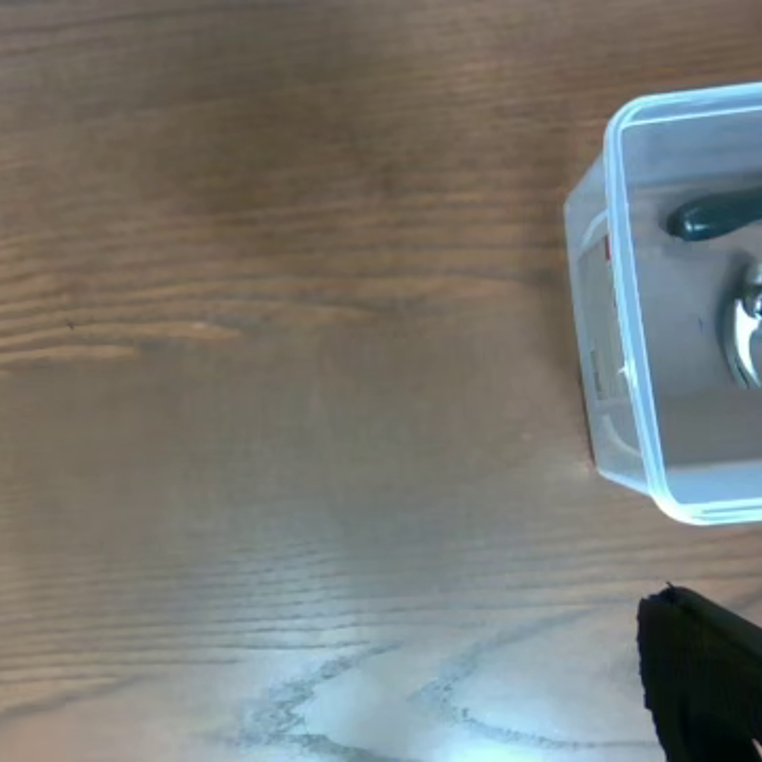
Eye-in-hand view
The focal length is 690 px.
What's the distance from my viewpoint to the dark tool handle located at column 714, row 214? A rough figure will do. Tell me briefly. The depth of the dark tool handle located at column 714, row 214 is 0.37 m.
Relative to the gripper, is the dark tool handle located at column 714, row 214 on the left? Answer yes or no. no
